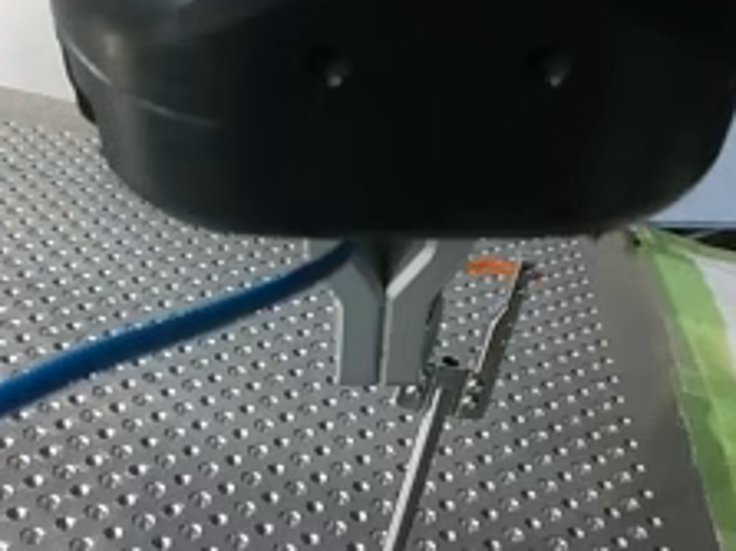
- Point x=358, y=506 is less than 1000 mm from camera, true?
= yes
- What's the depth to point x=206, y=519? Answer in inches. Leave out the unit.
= 16.4
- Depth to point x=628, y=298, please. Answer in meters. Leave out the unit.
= 0.687
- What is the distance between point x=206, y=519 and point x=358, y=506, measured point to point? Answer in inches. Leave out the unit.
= 2.7
